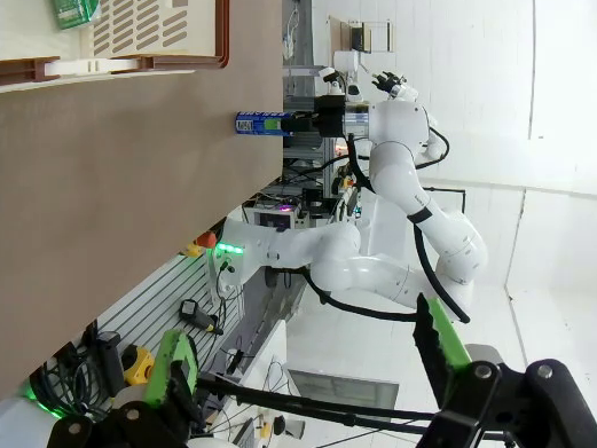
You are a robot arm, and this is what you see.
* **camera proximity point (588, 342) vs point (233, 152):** Point (233, 152)
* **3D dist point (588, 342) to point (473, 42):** 3.35 m
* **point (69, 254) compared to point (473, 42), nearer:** Point (69, 254)
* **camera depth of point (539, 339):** 3.67 m
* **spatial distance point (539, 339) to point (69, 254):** 4.38 m
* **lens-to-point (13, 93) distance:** 0.35 m
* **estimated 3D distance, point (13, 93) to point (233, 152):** 0.58 m
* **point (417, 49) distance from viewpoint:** 4.01 m
